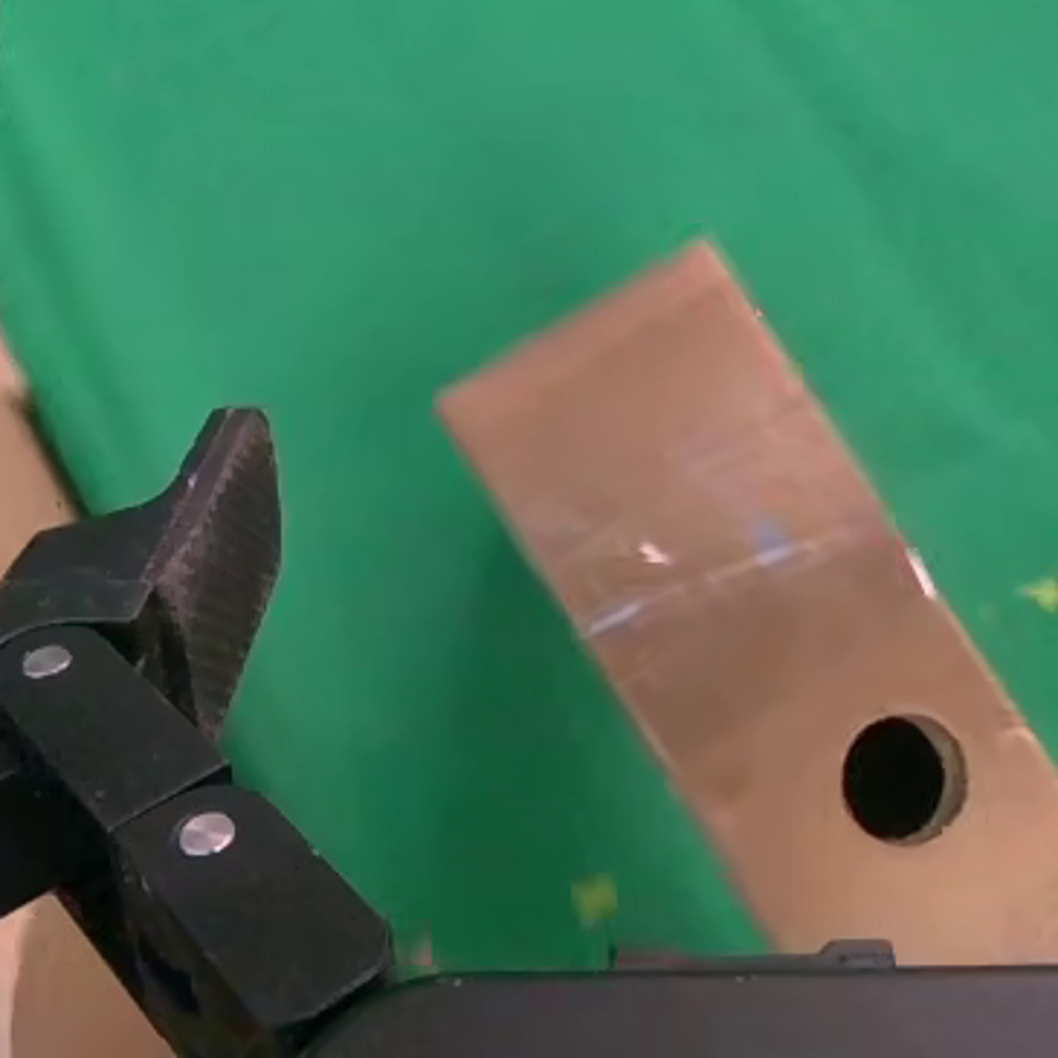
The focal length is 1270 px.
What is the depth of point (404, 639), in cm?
41.6
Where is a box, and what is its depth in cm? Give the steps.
Location: (844, 746)
Edges: (652, 749), (927, 575)
Size in the image = √((927 - 652)² + (749 - 575)²) = 325 px
Physical size ≈ 5.0 cm
Depth = focal length × physical size / size in the image = 1270 × 5.0 / 325 = 19.5 cm
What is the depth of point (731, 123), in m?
0.440
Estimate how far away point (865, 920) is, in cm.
19.2
